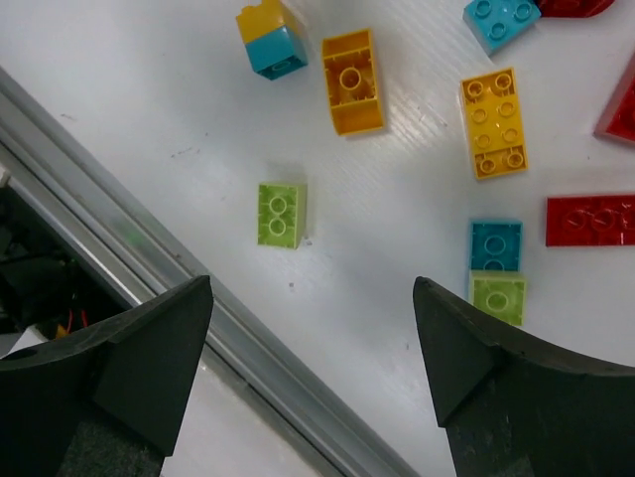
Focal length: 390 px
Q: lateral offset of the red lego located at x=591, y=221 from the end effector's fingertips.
16.9 cm right or so.
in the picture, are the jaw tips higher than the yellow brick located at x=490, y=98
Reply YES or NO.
NO.
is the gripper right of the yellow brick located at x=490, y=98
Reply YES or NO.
NO
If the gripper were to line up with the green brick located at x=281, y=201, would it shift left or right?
For the green brick located at x=281, y=201, it's left.
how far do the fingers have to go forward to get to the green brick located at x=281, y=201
12.7 cm forward.
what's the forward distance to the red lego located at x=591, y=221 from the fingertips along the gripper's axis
Roughly 8.0 cm.
